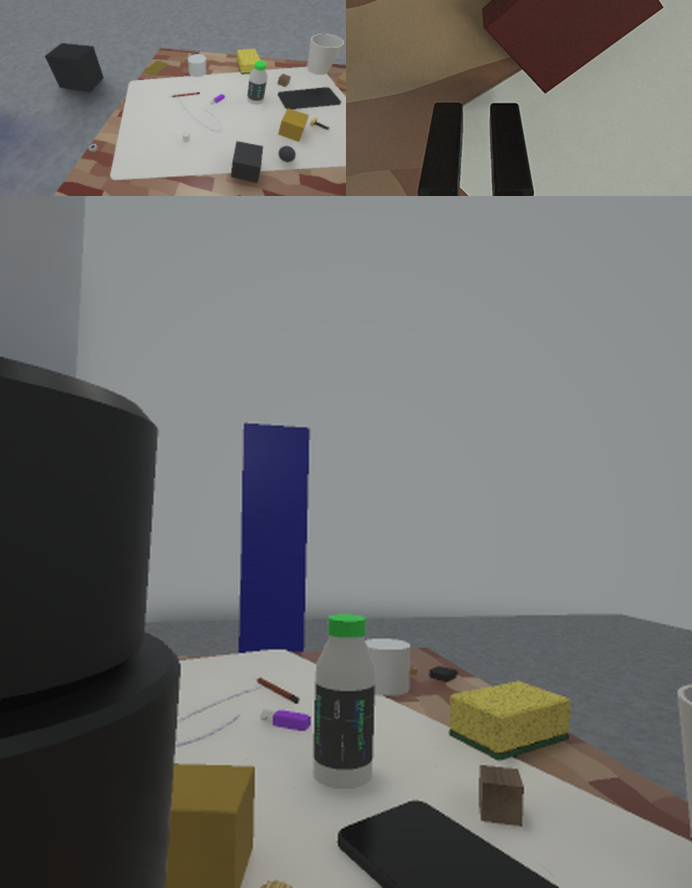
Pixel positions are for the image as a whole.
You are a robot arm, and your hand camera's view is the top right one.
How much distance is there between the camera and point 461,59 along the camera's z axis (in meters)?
0.118

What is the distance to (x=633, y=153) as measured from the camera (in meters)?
0.146

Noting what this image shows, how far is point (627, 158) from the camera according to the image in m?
0.147

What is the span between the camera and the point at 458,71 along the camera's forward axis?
120 mm

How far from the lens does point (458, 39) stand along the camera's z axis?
114 mm

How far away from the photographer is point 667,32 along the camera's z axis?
0.396 feet

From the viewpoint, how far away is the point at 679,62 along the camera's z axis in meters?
0.127

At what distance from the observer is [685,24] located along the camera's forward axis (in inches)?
4.73

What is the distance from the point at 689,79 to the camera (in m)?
0.131
